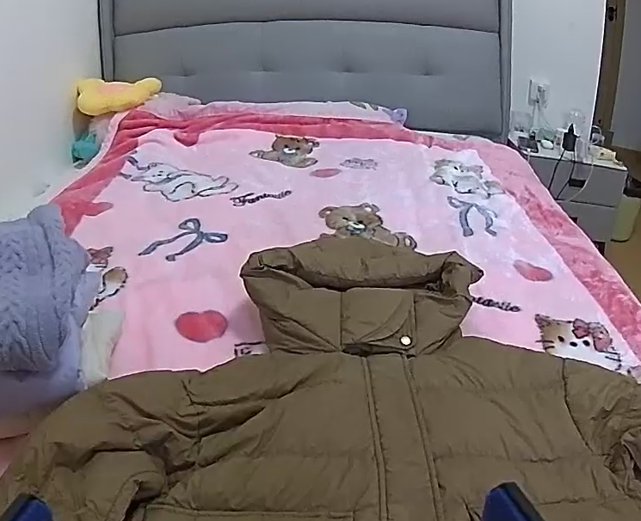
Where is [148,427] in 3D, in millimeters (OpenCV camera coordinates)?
(-170, 163, 481)

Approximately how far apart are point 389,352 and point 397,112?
1.42 m

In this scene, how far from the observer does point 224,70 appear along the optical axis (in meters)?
1.92

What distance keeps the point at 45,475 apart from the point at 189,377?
221 mm

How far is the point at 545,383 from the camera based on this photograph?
24.26 inches

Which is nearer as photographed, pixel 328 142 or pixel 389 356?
pixel 389 356

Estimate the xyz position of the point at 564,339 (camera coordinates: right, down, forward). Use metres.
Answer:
(0.392, 0.111, 0.773)

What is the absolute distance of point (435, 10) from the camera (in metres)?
1.88

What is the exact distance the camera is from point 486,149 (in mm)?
1667

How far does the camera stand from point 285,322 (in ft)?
2.27

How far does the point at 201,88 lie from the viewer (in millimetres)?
1924

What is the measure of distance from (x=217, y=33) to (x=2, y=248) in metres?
1.61

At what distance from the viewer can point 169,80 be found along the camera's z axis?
1.92 metres

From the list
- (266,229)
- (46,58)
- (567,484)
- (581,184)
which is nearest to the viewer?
(567,484)

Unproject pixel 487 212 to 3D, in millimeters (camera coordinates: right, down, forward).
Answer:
(384, -118, 1176)

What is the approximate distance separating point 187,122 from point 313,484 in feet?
4.68

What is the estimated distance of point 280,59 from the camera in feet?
6.29

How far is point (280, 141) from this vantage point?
1592mm

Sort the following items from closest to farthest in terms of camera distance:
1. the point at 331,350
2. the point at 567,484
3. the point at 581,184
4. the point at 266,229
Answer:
the point at 567,484 < the point at 331,350 < the point at 266,229 < the point at 581,184

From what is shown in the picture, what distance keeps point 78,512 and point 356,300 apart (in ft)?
1.51

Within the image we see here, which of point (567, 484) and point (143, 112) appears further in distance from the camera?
point (143, 112)

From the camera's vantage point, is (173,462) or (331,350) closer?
(173,462)

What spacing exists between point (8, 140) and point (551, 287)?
4.524ft
